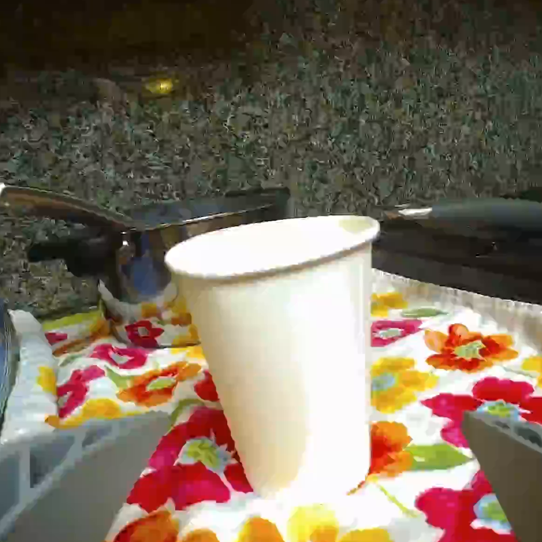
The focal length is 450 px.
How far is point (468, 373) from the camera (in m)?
0.271
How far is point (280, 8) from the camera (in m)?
0.608
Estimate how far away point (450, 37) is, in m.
0.750
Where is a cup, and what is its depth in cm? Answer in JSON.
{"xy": [277, 292], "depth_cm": 14.3}
